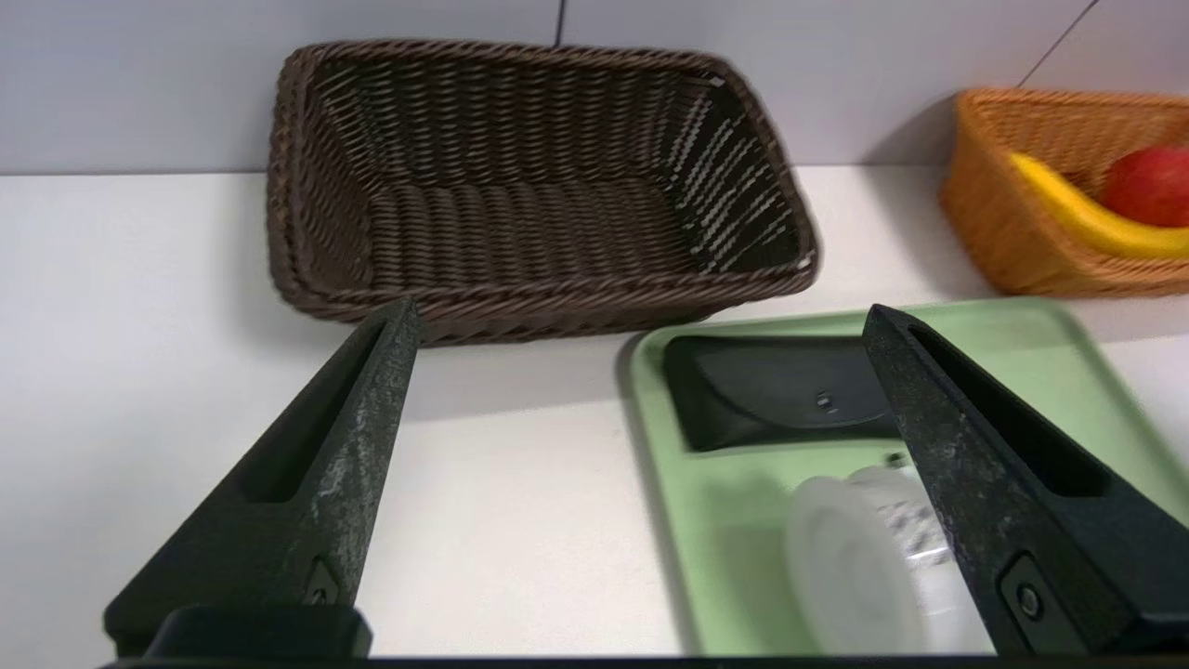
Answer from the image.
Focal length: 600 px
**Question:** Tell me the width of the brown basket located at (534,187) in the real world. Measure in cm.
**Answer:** 18.7 cm

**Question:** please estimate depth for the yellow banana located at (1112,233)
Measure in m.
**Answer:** 0.487 m

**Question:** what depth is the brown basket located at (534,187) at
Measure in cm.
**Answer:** 45.6 cm

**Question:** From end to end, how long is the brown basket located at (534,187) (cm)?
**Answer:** 29.5 cm

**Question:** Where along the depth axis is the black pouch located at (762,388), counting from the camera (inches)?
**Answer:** 14.4 in

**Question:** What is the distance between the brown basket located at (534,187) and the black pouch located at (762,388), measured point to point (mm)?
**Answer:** 226 mm

